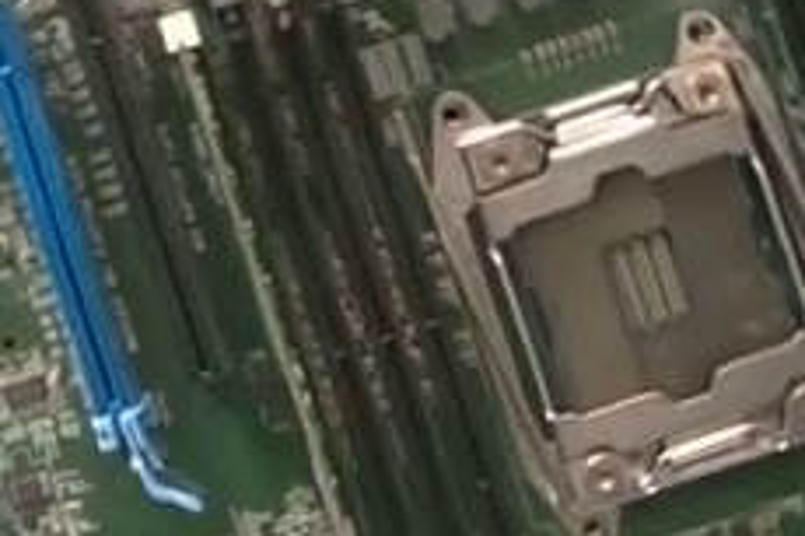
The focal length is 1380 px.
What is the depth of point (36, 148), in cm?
29.6
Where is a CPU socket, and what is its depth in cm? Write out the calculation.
Pixel: (673, 310)
Edge pixels: (599, 95), (720, 469)
Apparent span = √((720 − 599)² + (469 − 95)²) = 393 px
Actual span ≈ 8.4 cm
Distance from the camera = focal length × actual span ÷ apparent span = 1380 × 8.4 ÷ 393 = 29.5 cm
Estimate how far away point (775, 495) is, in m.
0.298
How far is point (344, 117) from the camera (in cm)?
30.1
